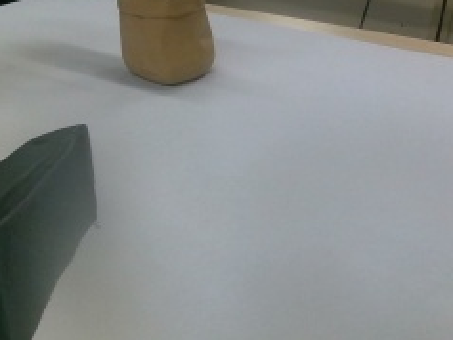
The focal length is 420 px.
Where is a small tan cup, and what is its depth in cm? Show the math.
Location: (167, 39)
Edge pixels: (120, 36), (210, 26)
Span in the image = √((210 − 120)² + (36 − 26)²) = 91 px
Physical span ≈ 7.8 cm
Depth = focal length × physical span / span in the image = 420 × 7.8 / 91 = 36.0 cm
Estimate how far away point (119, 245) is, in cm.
20.7
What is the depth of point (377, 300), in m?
0.177
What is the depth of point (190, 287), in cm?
18.5
